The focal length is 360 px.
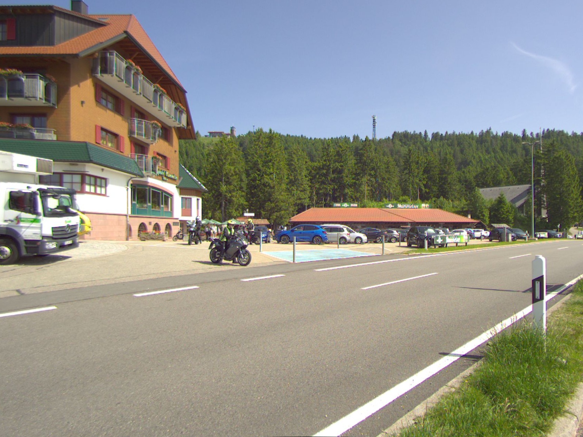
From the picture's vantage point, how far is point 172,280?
9.63 m

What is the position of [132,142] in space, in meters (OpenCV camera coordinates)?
(-13.74, -6.27, 32.02)

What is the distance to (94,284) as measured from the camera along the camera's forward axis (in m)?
9.20

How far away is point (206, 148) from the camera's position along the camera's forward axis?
70.3 metres

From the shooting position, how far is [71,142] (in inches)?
911

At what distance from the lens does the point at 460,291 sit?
7.48 meters

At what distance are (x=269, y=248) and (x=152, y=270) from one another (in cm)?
854

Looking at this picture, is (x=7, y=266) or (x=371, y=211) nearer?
(x=7, y=266)

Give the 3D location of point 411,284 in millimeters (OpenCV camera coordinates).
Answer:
(2848, 1504, 8327)

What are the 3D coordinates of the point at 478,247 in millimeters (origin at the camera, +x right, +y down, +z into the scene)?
(11611, 1733, 21529)

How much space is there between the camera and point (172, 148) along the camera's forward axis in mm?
40816

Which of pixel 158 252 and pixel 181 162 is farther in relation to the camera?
pixel 181 162

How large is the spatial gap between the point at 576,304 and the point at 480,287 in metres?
2.26

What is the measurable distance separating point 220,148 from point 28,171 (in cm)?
5566

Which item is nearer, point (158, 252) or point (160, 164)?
point (158, 252)

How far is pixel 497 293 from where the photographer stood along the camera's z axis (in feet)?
23.8

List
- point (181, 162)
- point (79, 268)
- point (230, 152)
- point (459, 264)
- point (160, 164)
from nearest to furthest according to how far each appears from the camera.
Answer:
1. point (79, 268)
2. point (459, 264)
3. point (160, 164)
4. point (181, 162)
5. point (230, 152)

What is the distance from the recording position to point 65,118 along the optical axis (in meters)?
24.1

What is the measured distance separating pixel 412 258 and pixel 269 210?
55.2 m

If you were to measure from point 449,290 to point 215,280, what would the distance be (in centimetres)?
587

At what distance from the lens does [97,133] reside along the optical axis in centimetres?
2713

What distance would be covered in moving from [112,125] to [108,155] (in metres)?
4.71

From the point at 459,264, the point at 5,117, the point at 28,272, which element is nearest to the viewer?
the point at 28,272
